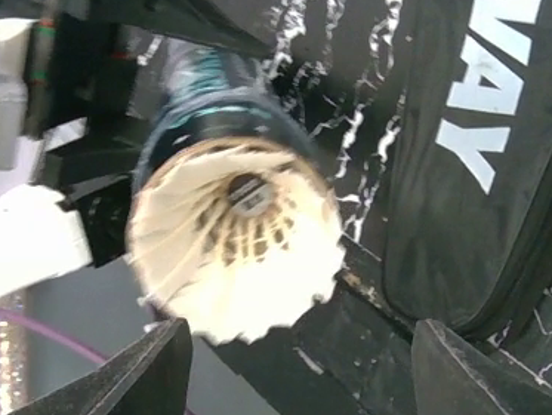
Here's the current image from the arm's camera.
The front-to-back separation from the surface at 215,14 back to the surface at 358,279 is 10.1 cm.
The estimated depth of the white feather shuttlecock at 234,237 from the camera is 21.1 cm.
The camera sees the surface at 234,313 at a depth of 20.5 cm.
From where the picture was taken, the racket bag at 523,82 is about 40.3 cm away.
